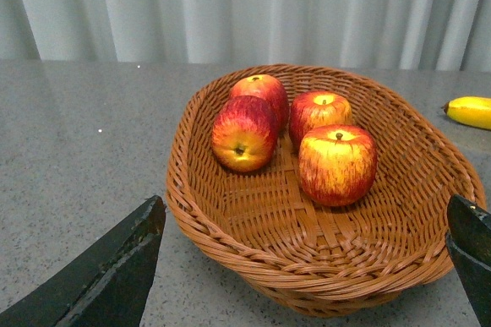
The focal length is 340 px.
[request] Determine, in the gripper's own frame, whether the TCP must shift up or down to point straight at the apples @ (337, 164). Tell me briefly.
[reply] It's down.
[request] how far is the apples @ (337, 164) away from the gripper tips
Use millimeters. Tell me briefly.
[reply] 165 mm from the fingertips.
